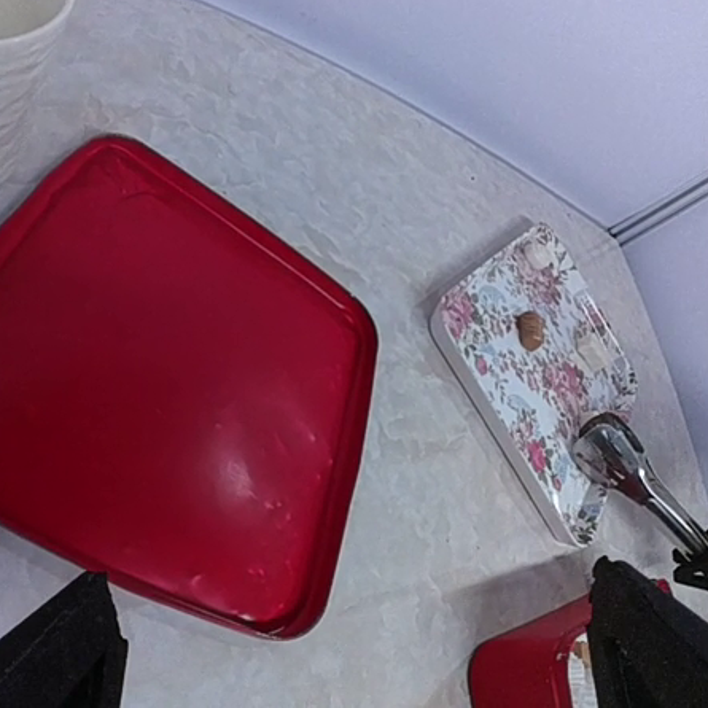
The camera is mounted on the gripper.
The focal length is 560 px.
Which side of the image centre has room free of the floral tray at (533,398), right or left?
Left

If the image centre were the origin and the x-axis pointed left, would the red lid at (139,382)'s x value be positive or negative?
Positive

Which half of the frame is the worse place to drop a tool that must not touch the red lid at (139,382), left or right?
Left

